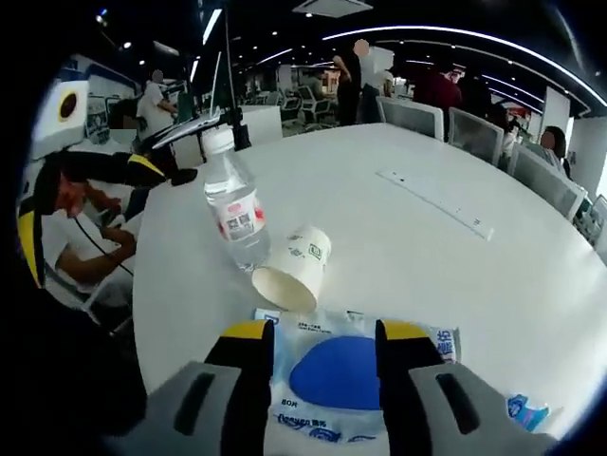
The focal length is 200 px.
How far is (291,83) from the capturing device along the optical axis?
3.78 metres

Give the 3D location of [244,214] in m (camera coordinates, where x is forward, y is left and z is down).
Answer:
(0.201, 0.080, -0.018)

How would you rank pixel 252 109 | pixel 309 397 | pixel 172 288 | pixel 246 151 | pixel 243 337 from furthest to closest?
pixel 252 109
pixel 246 151
pixel 172 288
pixel 309 397
pixel 243 337

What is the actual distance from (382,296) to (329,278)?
75mm

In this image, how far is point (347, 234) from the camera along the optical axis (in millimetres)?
329

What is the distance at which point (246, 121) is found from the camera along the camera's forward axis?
71.47 inches

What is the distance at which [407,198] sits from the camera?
0.41 metres

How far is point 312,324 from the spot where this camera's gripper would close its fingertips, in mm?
93

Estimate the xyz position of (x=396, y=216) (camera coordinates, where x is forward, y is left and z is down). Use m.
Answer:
(0.362, -0.147, -0.030)

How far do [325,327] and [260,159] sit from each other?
0.55 m

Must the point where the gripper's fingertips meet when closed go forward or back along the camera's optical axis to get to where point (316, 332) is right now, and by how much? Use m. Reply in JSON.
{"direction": "forward", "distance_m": 0.069}

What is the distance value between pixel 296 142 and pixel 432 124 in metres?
0.71

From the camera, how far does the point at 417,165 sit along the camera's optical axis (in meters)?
0.55

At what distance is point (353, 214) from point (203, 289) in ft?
0.93

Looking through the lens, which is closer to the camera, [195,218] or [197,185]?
[195,218]

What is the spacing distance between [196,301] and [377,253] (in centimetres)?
27.6

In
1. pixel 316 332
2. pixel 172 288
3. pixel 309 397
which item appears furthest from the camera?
pixel 172 288

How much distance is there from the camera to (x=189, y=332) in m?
0.20

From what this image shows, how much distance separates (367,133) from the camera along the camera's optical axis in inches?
32.21

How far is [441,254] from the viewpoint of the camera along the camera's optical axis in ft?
0.94

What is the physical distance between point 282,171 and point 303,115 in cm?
381.3

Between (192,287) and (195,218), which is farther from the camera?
(195,218)

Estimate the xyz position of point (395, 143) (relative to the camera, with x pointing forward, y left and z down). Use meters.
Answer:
(0.712, -0.302, -0.352)

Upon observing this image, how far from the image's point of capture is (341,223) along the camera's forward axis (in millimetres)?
348

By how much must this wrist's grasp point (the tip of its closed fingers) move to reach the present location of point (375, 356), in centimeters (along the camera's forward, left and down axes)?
(4.1, -4.4, 7.0)

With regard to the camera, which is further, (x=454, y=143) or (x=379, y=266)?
(x=454, y=143)

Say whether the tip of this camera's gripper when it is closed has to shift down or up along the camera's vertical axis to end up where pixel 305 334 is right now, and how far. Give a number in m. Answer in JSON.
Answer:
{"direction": "down", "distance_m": 0.056}
